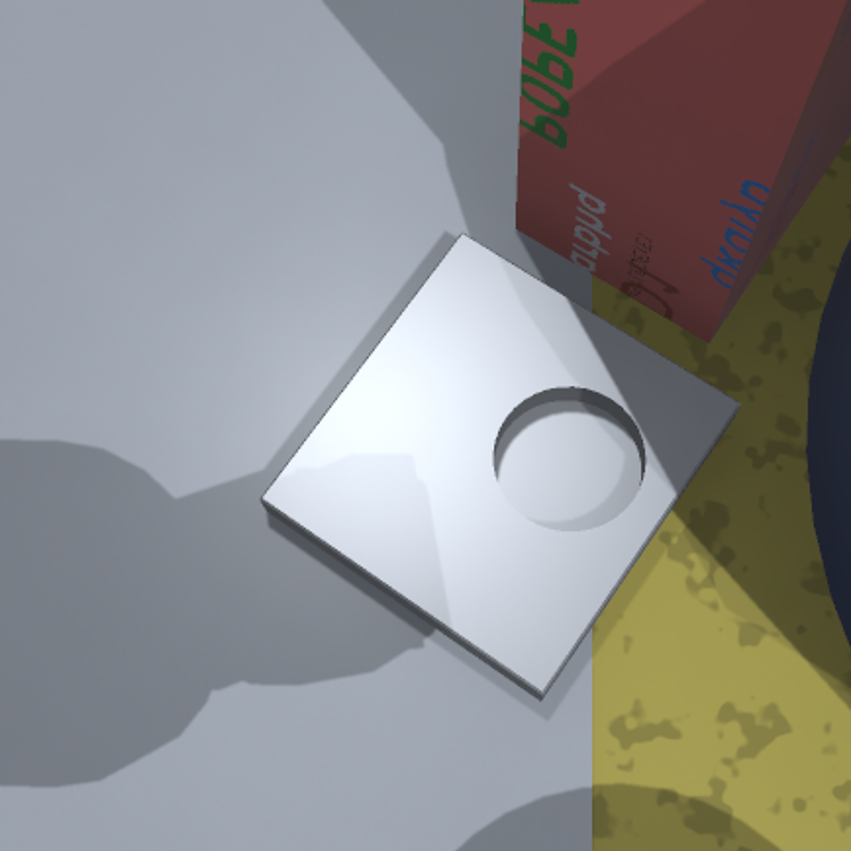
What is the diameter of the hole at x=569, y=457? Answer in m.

0.030

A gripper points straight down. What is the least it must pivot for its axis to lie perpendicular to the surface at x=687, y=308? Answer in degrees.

90

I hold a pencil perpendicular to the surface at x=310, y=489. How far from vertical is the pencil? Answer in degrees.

0

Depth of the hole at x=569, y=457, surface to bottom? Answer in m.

0.008

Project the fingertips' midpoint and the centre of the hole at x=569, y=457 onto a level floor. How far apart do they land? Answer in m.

0.086

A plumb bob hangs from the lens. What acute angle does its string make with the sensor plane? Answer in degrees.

71

